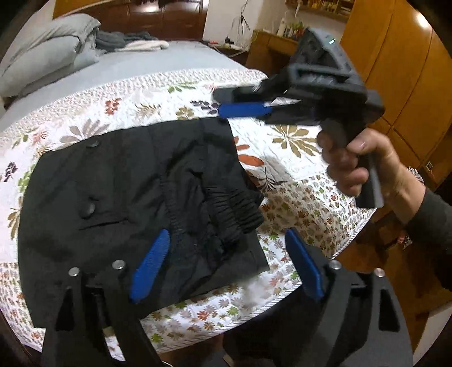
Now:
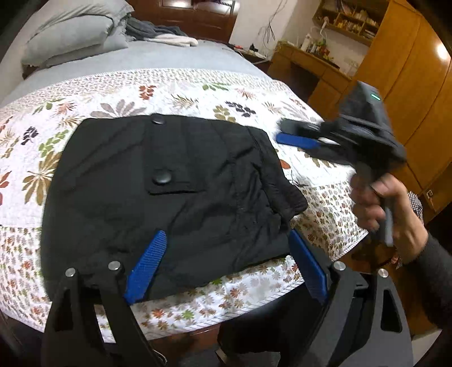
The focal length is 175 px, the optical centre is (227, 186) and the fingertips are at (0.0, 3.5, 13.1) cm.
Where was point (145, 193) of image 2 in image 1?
[77, 228]
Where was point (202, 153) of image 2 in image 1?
[128, 172]
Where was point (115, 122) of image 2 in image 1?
[64, 152]
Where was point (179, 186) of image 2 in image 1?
[102, 217]
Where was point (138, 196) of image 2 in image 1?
[73, 231]
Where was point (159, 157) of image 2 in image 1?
[87, 186]
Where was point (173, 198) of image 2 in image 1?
[100, 231]
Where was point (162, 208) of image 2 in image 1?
[93, 244]
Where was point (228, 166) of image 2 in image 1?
[156, 181]
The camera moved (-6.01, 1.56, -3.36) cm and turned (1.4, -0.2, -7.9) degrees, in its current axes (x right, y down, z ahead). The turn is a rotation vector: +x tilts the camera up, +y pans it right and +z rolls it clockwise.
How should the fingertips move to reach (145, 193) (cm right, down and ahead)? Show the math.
Match in image 1: (77, 228)
Lens distortion: too large to triangulate
Estimated depth ≈ 14.0 cm
Right of the camera ≈ -7.1 cm
Down from the camera ≈ 0.6 cm
From the fingertips = (right, down, depth) - fingertips = (-7.1, 0.6, 14.0) - (0.0, 3.5, 13.1) = (-7.1, -2.9, 0.9) cm
Would the fingertips close on that exact spot? no
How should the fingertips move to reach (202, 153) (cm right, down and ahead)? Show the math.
Match in image 1: (128, 172)
Lens distortion: too large to triangulate
Estimated depth ≈ 18.0 cm
Right of the camera = (x - centre x) * depth / focal length = (202 - 227) * 18.0 / 175 = -2.6 cm
Down from the camera = (y - centre y) * depth / focal length = (153 - 186) * 18.0 / 175 = -3.4 cm
From the fingertips = (right, down, depth) - fingertips = (-2.6, -3.4, 18.0) - (0.0, 3.5, 13.1) = (-2.6, -6.9, 4.9) cm
Would the fingertips close on that exact spot? no
